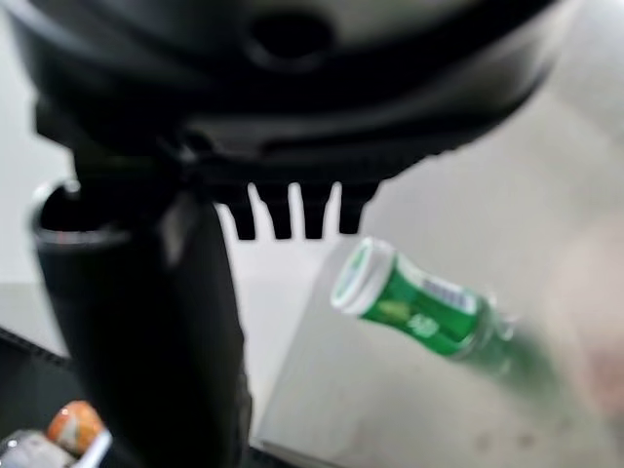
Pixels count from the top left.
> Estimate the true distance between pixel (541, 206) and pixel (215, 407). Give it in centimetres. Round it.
24 cm
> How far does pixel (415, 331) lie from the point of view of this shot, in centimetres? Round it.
18 cm
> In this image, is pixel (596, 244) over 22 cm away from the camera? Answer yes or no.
no
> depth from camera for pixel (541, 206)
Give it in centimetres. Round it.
21 cm
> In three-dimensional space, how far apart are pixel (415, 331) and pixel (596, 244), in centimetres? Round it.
10 cm
